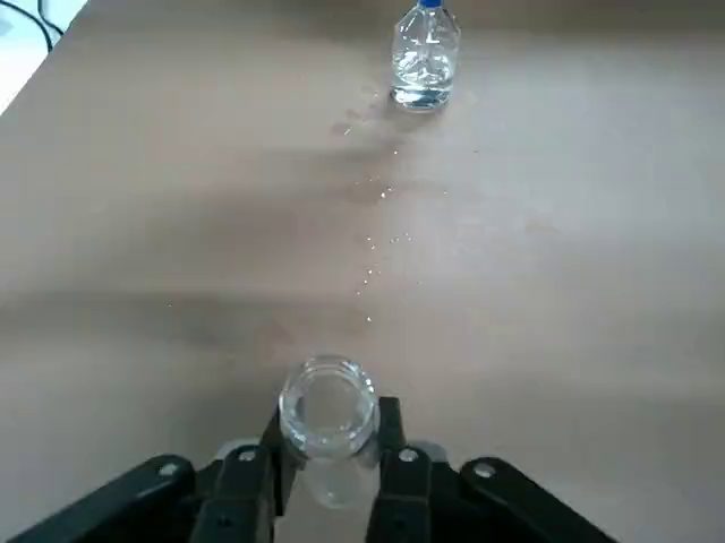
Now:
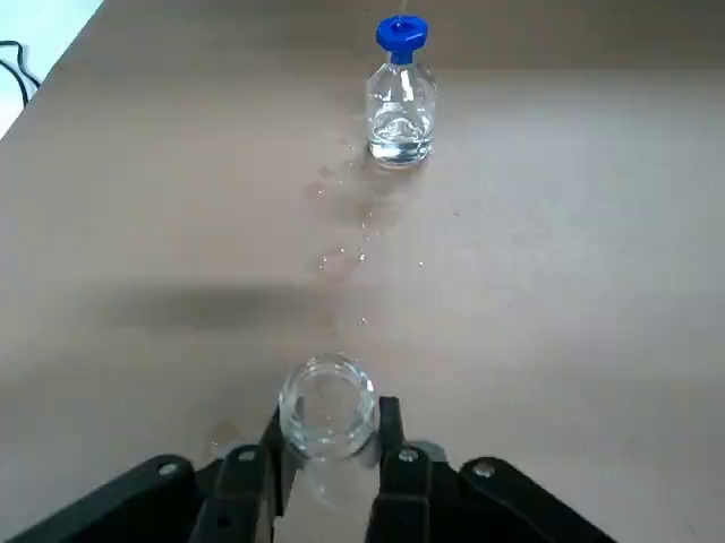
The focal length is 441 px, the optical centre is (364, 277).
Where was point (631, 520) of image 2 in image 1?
[642, 398]
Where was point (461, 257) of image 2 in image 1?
[482, 187]
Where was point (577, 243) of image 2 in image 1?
[587, 178]
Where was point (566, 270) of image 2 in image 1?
[578, 199]
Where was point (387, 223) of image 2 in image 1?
[412, 158]
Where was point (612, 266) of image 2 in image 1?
[619, 196]
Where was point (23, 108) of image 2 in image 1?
[46, 55]
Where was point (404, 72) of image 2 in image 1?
[432, 15]
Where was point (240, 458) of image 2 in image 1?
on the gripper
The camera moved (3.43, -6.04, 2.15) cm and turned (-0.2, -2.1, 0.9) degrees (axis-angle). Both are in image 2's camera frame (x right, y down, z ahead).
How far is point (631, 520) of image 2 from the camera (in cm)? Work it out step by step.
In image 1: (642, 398)
Lens distortion: small
Corrected for the turn = (642, 398) rotated by (0.2, 2.1, -0.9) degrees = (667, 395)
Disparity in y = 395 - 520 = -125 px
Pixels from centre = 395 - 277 = 118 px
Depth = (focal length * move down - pixels from centre * move ahead) / disparity = (441 * (-6.04) - 118 * 2.15) / (-125) = (-2663.64 - 253.7) / (-125) = -2917.34 / (-125) = 23.3 cm
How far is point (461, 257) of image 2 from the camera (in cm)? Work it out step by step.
In image 1: (482, 187)
Lens distortion: small
Corrected for the turn = (482, 187) rotated by (0.2, 2.1, -0.9) degrees = (498, 182)
Disparity in y = 182 - 257 = -75 px
Pixels from centre = 182 - 277 = -95 px
Depth = (focal length * move down - pixels from centre * move ahead) / disparity = (441 * (-6.04) - (-95) * 2.15) / (-75) = (-2663.64 - (-204.25)) / (-75) = -2459.39 / (-75) = 32.8 cm
